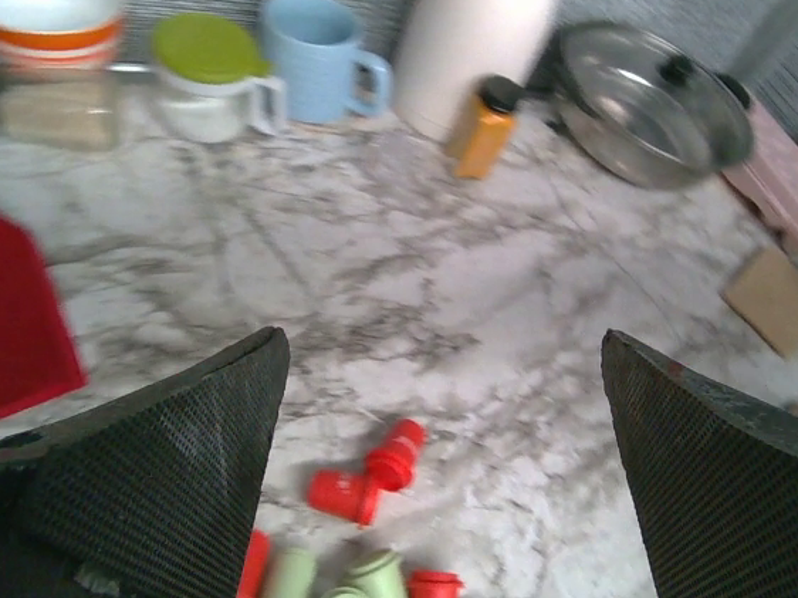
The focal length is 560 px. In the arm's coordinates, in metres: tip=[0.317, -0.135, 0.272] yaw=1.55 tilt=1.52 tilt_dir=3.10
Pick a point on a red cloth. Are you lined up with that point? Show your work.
Red cloth: pixel (37, 364)
Spot straight below the gripper: (300, 537)
Error right in the picture ~ -0.181 m
Error up in the picture ~ 0.089 m
Picture right, in the arm's axes = (cos(yaw), sin(yaw)) = (cos(1.55), sin(1.55)) = (0.021, 1.000)
Picture up, in the arm's axes = (-sin(yaw), cos(yaw)) = (-1.000, 0.021)
Move = error right * picture right + error up * picture up = -0.181 * (0.021, 1.000) + 0.089 * (-1.000, 0.021) = (-0.093, -0.179) m
Goal = tip + move = (0.317, -0.135) + (-0.093, -0.179) = (0.224, -0.314) m
Distance to move = sqrt((-0.093)**2 + (-0.179)**2) = 0.202 m
Lined up (within 0.02 m)? 0.202 >= 0.02, so no
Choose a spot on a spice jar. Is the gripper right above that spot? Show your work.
Spice jar: pixel (484, 125)
Spot straight below the gripper: (300, 537)
Error right in the picture ~ 0.111 m
Error up in the picture ~ 0.355 m
Picture right, in the arm's axes = (cos(yaw), sin(yaw)) = (cos(1.55), sin(1.55)) = (0.021, 1.000)
Picture up, in the arm's axes = (-sin(yaw), cos(yaw)) = (-1.000, 0.021)
Move = error right * picture right + error up * picture up = 0.111 * (0.021, 1.000) + 0.355 * (-1.000, 0.021) = (-0.353, 0.118) m
Goal = tip + move = (0.317, -0.135) + (-0.353, 0.118) = (-0.036, -0.017) m
Distance to move = sqrt((-0.353)**2 + 0.118**2) = 0.372 m
Lined up (within 0.02 m)? 0.372 >= 0.02, so no
